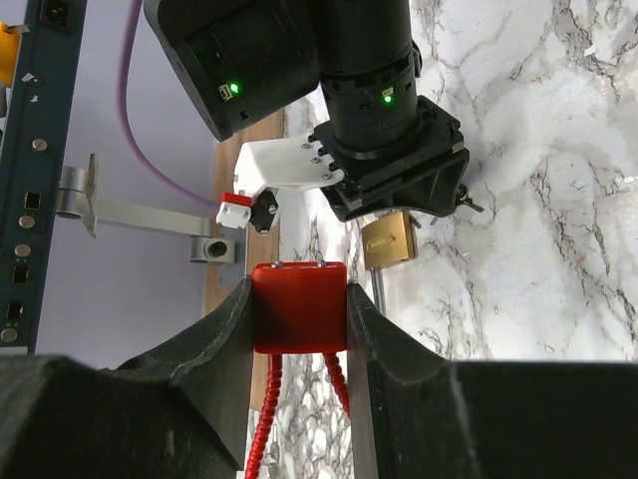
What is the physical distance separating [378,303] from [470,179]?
0.472ft

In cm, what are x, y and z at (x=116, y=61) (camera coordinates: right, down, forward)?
(-36.6, -32.6, 68.9)

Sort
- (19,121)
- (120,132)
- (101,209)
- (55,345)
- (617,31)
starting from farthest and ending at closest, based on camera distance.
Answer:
(120,132)
(55,345)
(101,209)
(19,121)
(617,31)

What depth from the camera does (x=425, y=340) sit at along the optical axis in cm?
34.1

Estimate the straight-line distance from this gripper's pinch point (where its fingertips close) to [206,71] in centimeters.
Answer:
10.6

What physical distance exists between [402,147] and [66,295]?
22.81 inches

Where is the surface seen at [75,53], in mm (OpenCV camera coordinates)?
(-233, -180, 365)

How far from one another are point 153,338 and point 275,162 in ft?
1.731

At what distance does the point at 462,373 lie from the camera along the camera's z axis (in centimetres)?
3.8

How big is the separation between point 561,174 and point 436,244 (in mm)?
112

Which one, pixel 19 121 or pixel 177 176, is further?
pixel 177 176

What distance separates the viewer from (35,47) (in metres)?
0.345

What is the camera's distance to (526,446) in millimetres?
30

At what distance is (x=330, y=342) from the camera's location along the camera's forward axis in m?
0.136

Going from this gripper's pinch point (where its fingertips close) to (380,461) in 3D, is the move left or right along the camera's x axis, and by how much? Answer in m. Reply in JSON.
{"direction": "right", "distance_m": 0.017}

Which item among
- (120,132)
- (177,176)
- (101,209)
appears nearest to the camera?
(101,209)

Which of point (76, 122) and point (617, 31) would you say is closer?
point (617, 31)

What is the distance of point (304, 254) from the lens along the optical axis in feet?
1.626

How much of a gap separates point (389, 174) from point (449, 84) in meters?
0.169

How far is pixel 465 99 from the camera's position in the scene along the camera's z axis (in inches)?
13.37

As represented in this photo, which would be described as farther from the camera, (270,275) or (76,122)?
(76,122)

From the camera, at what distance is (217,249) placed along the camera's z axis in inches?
23.19

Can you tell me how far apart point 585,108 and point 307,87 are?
0.656ft

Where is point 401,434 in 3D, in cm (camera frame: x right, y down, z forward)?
(1.2, 2.8, 5.7)

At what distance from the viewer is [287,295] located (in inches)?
5.28

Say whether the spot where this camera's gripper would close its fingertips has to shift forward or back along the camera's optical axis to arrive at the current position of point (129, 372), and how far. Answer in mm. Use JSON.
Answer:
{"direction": "back", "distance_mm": 84}

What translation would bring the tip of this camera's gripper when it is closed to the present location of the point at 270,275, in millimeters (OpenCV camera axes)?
(-11, -8, -15)
